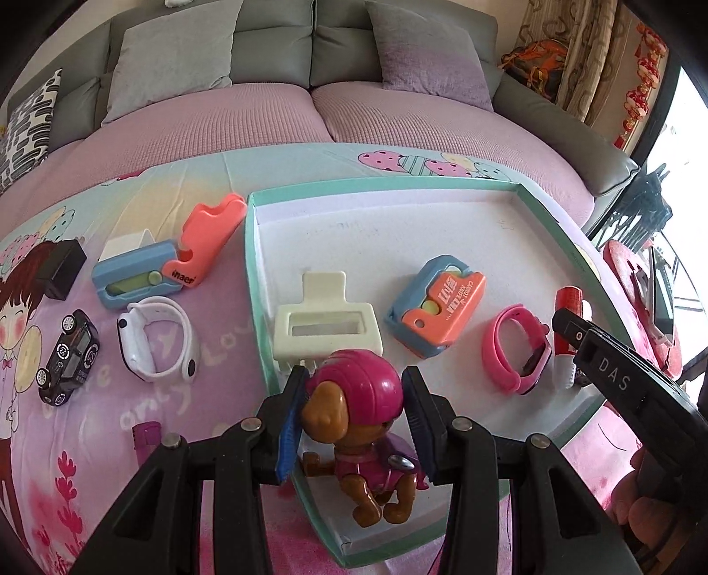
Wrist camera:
[request] Is the point at (491, 167) further back in the scene than the cartoon-print blanket at (212, 354)? Reply YES or NO.
[reply] YES.
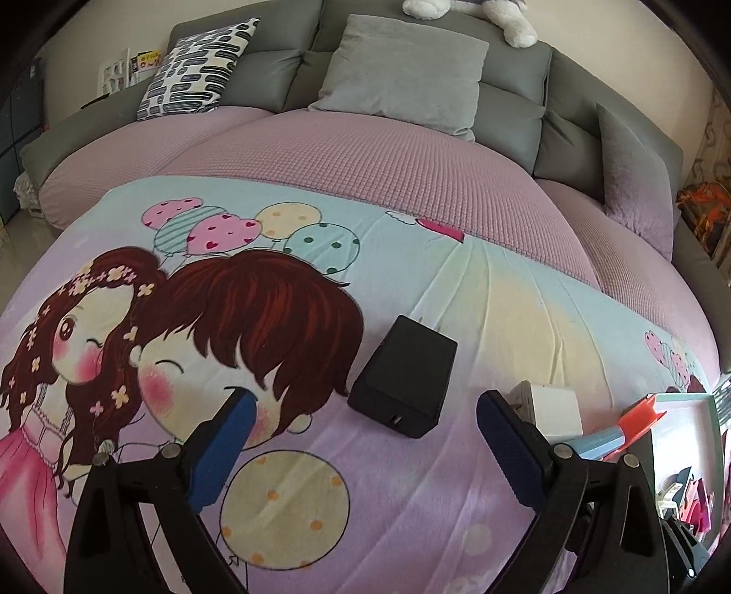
[request] Is the black charger at (405, 376) further back in the scene than the point at (338, 80)? Reply YES or NO.
[reply] NO.
